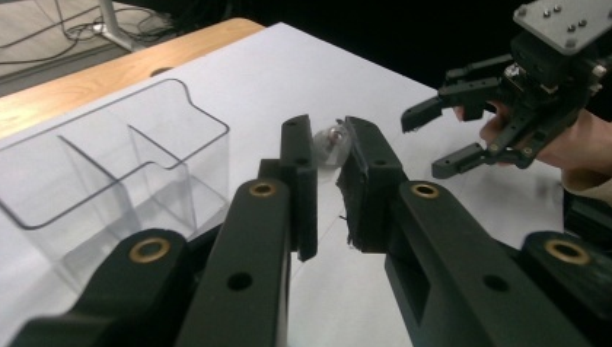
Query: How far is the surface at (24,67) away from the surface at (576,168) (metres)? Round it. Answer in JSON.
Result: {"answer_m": 1.93}
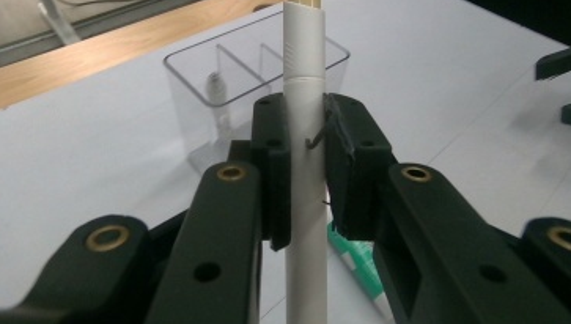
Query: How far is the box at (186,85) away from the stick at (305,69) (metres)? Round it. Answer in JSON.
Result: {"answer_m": 0.12}
